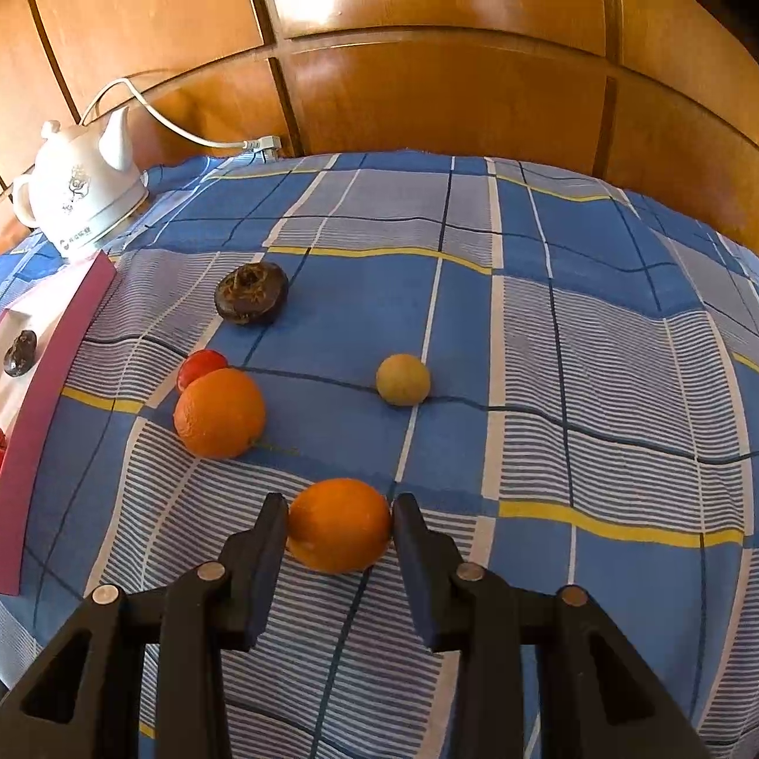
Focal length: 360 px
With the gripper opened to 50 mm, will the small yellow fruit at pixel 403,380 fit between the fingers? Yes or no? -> Yes
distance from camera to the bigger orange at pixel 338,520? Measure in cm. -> 11.2 cm, roughly.
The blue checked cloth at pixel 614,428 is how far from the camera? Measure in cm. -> It's about 14.1 cm away.
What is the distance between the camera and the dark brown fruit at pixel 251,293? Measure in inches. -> Its depth is about 7.8 in.
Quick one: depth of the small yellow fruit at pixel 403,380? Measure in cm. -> Maybe 15.7 cm.
